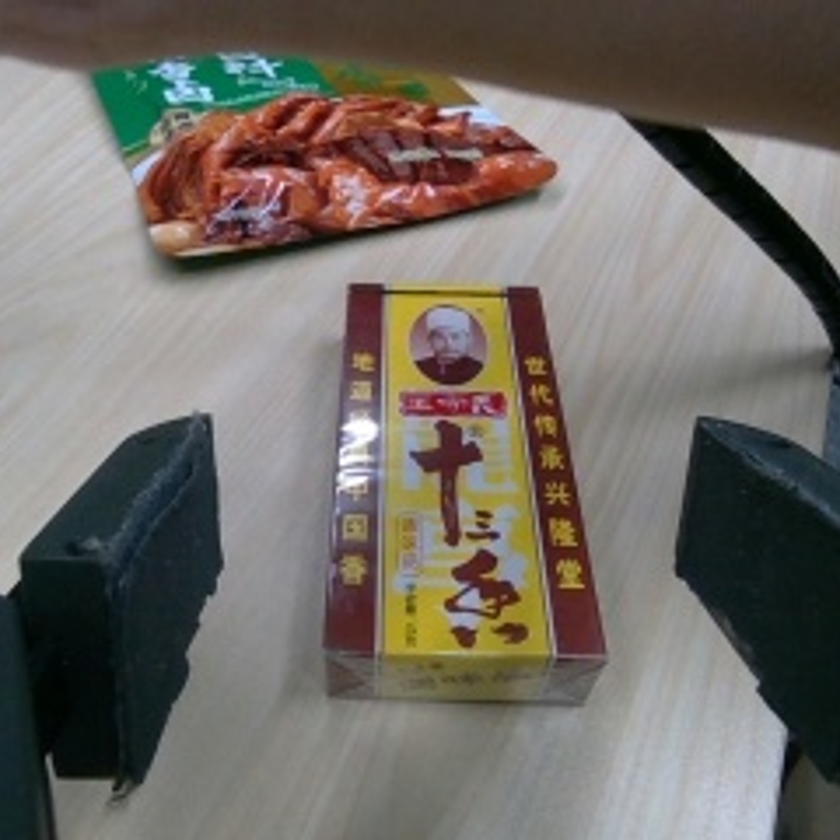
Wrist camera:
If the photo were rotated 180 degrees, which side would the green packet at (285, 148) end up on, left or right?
right

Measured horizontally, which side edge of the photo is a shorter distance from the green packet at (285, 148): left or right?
left

